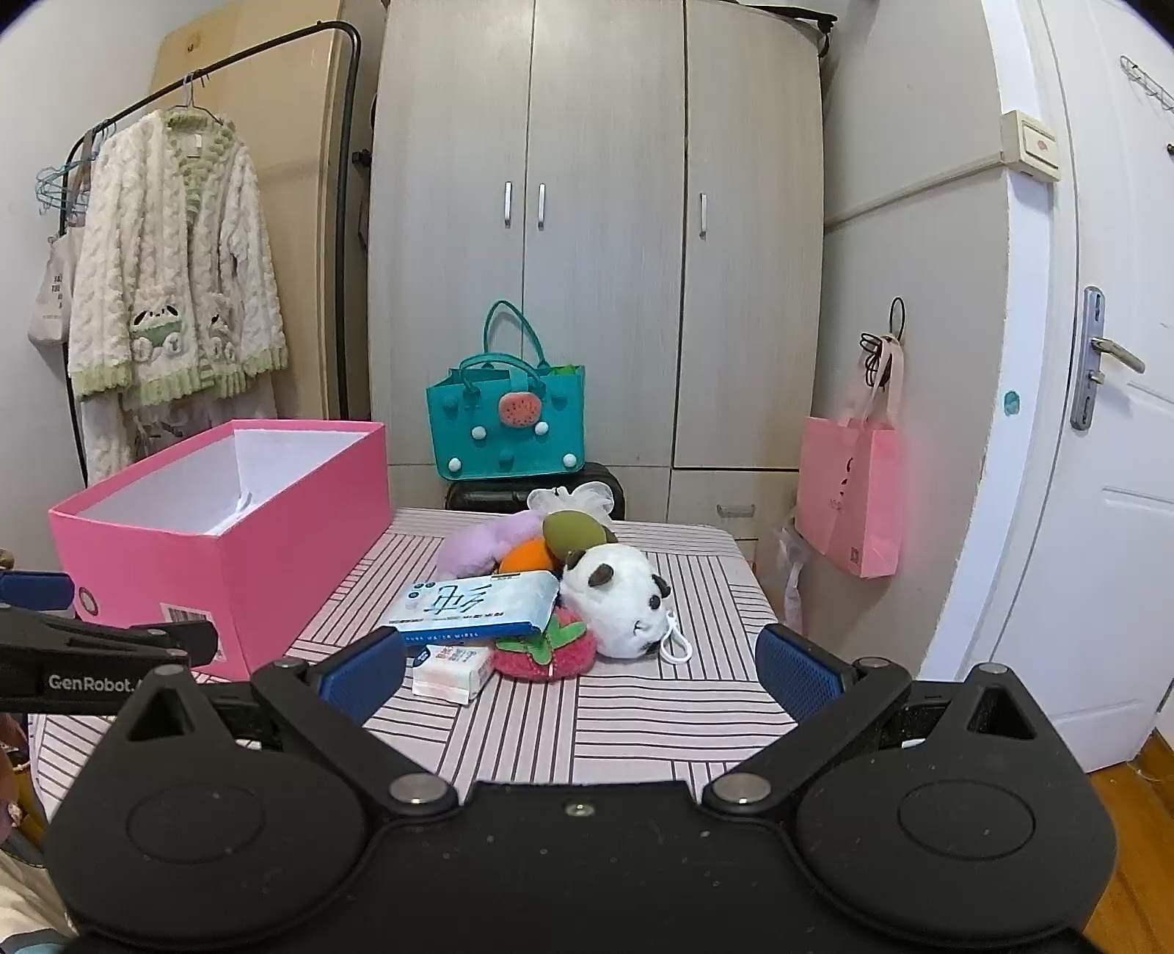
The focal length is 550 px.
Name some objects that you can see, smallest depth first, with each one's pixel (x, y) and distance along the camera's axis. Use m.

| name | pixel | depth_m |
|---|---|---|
| pink box | [249, 527] | 0.300 |
| small white box | [455, 674] | 0.318 |
| red strawberry plush | [566, 649] | 0.342 |
| panda plush toy | [614, 588] | 0.347 |
| green plush toy | [565, 532] | 0.406 |
| orange plush toy | [533, 555] | 0.419 |
| purple plush toy | [475, 550] | 0.438 |
| white knit cardigan | [174, 291] | 0.821 |
| pink tote bag | [850, 504] | 0.915 |
| teal handbag | [493, 414] | 1.042 |
| black suitcase | [504, 495] | 1.062 |

